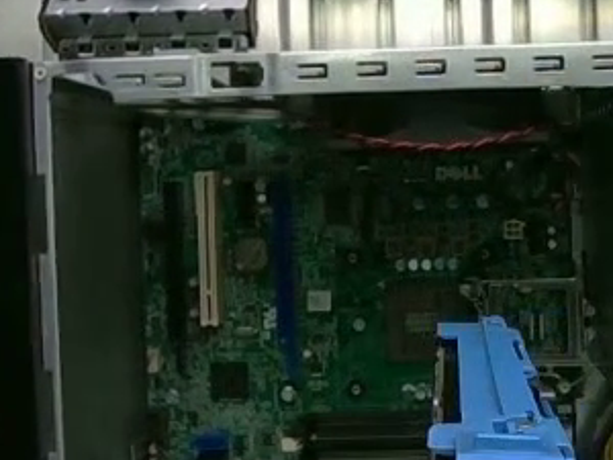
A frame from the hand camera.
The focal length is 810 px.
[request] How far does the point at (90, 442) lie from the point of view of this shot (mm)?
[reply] 372
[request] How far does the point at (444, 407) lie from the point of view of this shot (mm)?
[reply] 189
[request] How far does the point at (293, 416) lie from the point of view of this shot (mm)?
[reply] 470
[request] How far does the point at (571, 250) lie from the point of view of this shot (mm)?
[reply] 439
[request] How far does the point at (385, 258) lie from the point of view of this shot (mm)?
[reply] 457
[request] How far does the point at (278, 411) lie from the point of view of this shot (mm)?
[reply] 471
